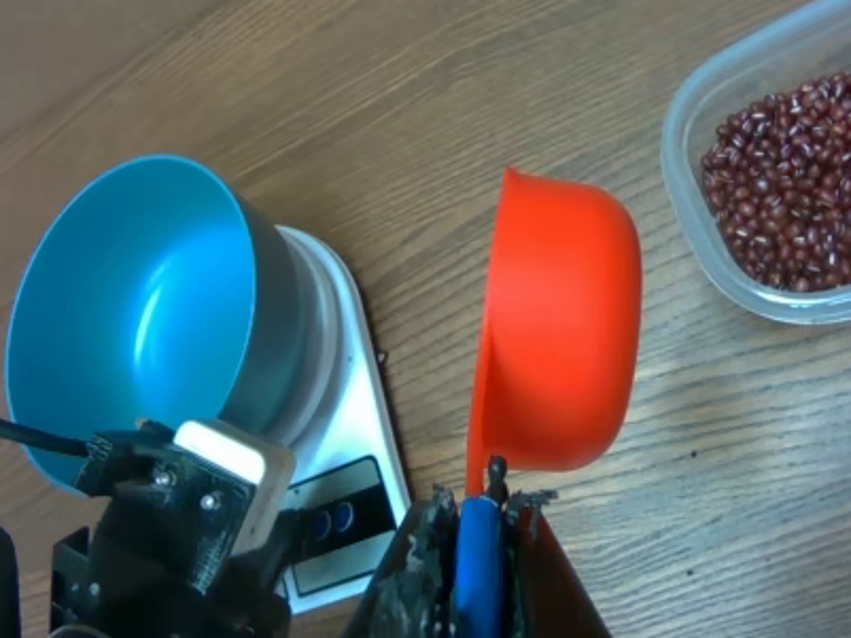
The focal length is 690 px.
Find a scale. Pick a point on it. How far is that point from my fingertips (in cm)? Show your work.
Where the fingertips would meet: pixel (495, 539), depth ≈ 9.5 cm
Scale: pixel (349, 488), depth ≈ 35.6 cm
Forward = object depth − fingertip depth = 35.6 − 9.5 = 26.1 cm
Right of the fingertips ≈ -7.6 cm
Down from the fingertips ≈ 7.0 cm
Distance = √(forward² + right² + down²) = √(26.1² + (-7.6)² + 7.0²) = 28.1 cm
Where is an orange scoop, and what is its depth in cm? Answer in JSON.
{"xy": [561, 291], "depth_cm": 10.1}
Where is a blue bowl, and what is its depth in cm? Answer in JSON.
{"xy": [155, 331], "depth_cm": 40.6}
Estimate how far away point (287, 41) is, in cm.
48.7
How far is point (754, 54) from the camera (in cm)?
27.5
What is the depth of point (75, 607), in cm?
26.3
